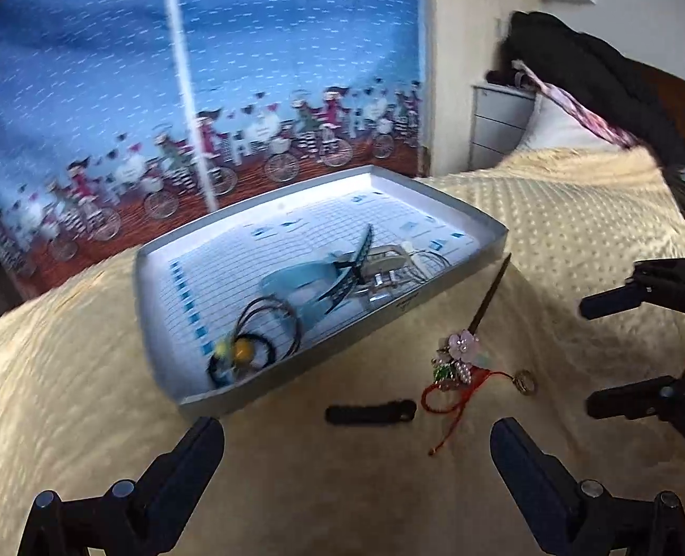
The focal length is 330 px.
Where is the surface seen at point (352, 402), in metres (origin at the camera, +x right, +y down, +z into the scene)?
(0.006, 0.081, 0.202)

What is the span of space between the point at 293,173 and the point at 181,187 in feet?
1.097

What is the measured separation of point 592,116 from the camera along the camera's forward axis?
65.5 centimetres

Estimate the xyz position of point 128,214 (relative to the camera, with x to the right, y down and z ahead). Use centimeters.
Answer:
(-61.5, -20.7, 78.4)

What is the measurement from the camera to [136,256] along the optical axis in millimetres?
316

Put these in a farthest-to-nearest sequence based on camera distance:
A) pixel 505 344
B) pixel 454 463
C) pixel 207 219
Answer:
1. pixel 207 219
2. pixel 505 344
3. pixel 454 463

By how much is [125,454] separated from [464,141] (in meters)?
1.440

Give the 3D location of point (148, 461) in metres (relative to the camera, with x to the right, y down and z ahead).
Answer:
(-0.126, 0.109, 0.154)

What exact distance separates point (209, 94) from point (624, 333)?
0.953 metres

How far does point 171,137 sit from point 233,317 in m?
0.705

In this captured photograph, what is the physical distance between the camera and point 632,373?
186 mm

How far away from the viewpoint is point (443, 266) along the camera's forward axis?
1.046ft

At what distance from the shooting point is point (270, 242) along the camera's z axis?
36.3 cm

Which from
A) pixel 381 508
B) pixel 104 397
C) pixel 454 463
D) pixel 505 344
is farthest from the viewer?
pixel 505 344

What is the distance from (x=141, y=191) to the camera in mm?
764

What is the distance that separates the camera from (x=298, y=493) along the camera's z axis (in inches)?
5.81

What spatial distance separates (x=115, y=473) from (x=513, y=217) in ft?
1.615

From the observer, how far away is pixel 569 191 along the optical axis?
0.451 meters

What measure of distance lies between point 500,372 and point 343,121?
0.897 m

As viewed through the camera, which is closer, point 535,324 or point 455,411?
point 455,411

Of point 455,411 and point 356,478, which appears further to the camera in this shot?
point 455,411

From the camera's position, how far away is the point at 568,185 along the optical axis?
0.507m
